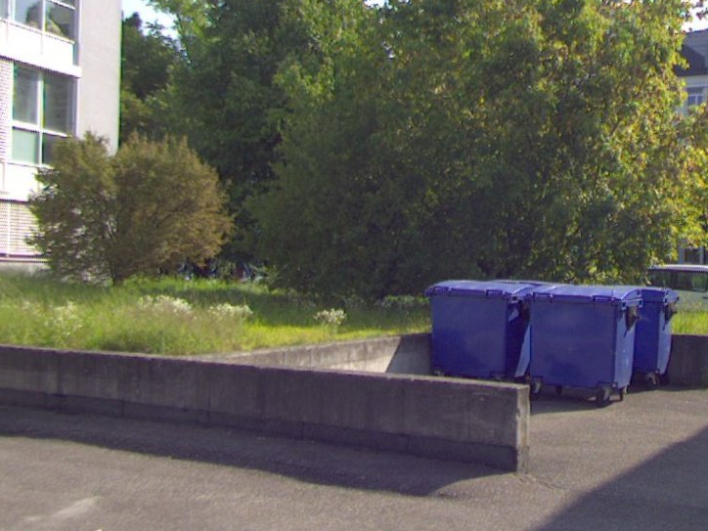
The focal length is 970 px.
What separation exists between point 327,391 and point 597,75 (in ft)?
32.7

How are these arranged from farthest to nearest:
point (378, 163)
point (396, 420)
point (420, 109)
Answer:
point (420, 109) → point (378, 163) → point (396, 420)

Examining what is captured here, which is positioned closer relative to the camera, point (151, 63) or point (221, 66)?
point (221, 66)

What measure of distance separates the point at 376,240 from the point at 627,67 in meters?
5.68

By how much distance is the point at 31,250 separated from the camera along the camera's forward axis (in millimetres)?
23431

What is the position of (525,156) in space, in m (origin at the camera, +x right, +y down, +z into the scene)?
(2.87, -1.74, 15.97)

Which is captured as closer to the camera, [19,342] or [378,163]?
[19,342]

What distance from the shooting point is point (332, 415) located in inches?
293

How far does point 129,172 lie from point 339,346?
1046 cm

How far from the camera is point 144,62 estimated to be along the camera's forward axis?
4707cm

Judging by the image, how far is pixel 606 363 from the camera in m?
11.0

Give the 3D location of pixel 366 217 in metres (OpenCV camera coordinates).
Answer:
(0.24, -0.78, 16.60)

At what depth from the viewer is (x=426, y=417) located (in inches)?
277

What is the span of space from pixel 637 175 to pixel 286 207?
6127mm

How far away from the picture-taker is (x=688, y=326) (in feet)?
44.9

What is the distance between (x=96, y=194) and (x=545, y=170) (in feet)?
28.3

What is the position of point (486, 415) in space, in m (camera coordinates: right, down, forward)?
(0.95, 1.02, 6.81)

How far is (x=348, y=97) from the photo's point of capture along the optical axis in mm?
17363

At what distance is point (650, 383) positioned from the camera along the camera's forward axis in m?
12.7

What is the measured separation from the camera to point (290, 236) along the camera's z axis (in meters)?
17.6

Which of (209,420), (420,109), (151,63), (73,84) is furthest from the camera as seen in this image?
(151,63)

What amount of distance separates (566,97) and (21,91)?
56.2 ft

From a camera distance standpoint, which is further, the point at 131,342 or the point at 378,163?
the point at 378,163
